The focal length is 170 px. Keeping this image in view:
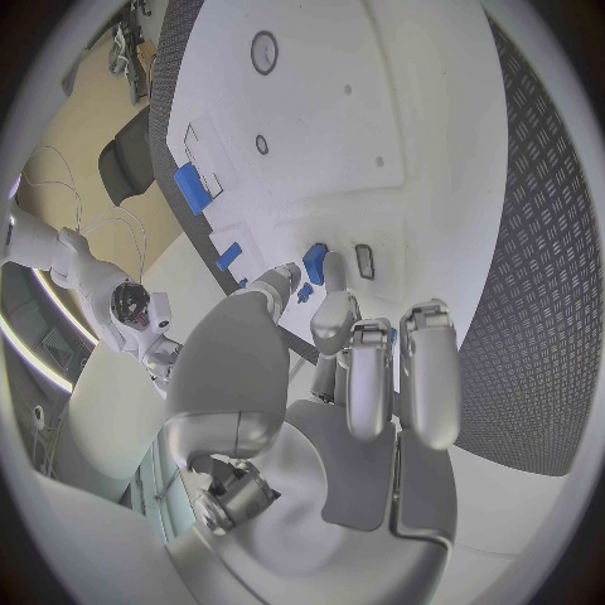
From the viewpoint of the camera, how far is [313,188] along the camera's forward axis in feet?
0.333

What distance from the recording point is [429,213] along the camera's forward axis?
68mm

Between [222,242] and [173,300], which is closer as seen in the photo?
[222,242]

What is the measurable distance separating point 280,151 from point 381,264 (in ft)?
0.297

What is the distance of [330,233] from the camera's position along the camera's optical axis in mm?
117

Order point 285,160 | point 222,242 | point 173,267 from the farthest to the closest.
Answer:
point 173,267 > point 222,242 > point 285,160

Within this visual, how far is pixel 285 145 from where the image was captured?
0.299 ft

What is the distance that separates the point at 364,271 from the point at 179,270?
1.563 m

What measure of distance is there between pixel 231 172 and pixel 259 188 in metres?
0.042

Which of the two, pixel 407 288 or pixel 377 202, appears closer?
pixel 377 202

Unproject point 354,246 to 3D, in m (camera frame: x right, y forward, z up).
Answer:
(0.033, 0.109, 0.032)

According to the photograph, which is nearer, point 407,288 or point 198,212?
point 407,288

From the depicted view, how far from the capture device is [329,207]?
4.15 inches

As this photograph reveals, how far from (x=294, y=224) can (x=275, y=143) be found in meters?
0.056

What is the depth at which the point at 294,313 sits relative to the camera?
29.4cm

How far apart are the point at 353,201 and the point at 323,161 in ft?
0.085

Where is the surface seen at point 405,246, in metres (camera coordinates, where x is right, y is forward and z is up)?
(0.059, 0.088, 0.028)

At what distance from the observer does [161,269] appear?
1097 mm

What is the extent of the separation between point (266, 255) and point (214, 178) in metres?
0.098

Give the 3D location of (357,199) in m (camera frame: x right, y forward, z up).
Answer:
(0.031, 0.091, 0.050)

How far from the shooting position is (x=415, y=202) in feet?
0.229

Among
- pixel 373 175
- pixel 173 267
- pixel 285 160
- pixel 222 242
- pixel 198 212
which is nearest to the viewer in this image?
pixel 373 175

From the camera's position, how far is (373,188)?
0.080 metres
